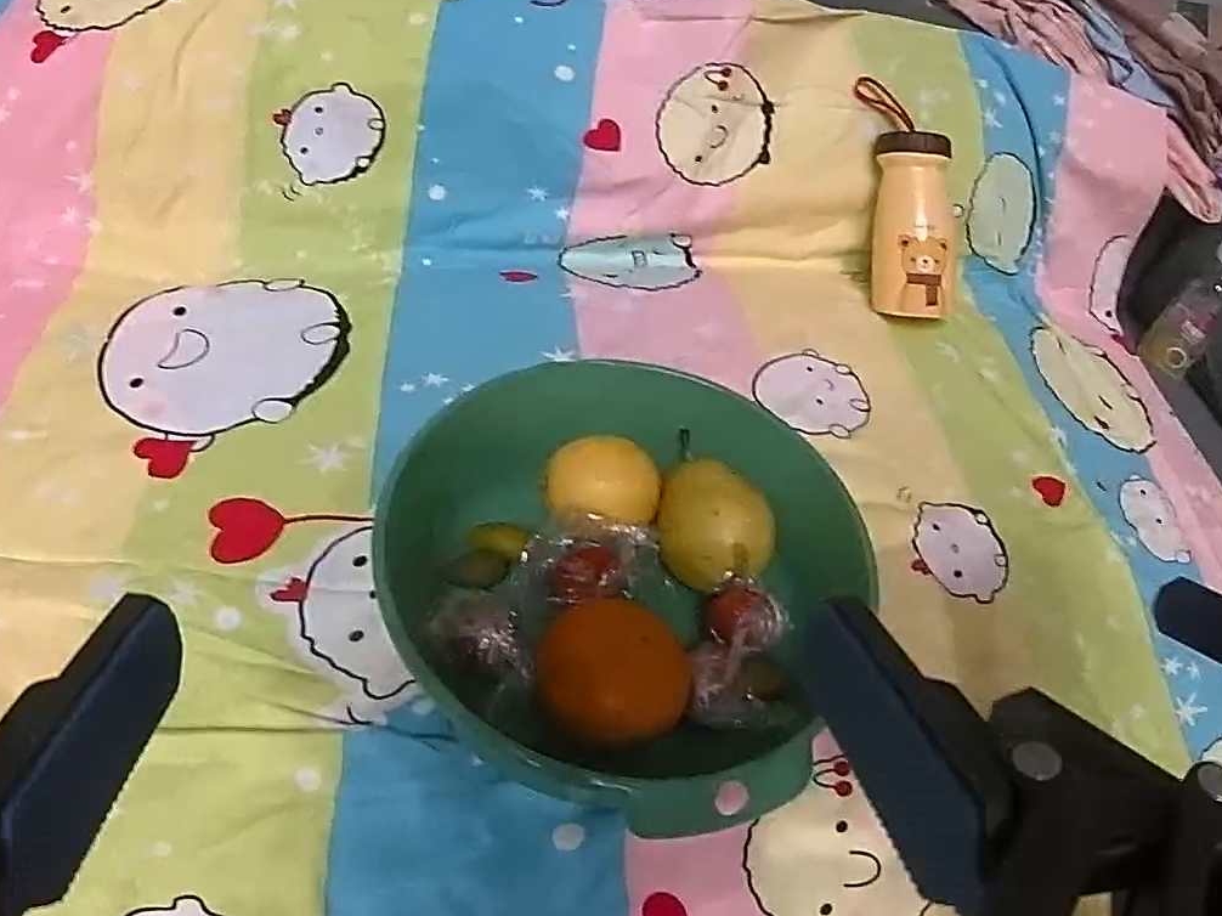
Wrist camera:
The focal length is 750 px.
estimated 3D distance, the yellow pear at (717,524) to the green bowl at (474,463): 117 millimeters
the yellow pear at (717,524) width (real): 55 millimeters
depth of the green bowl: 353 millimeters
camera range to the yellow pear at (717,524): 325 millimeters
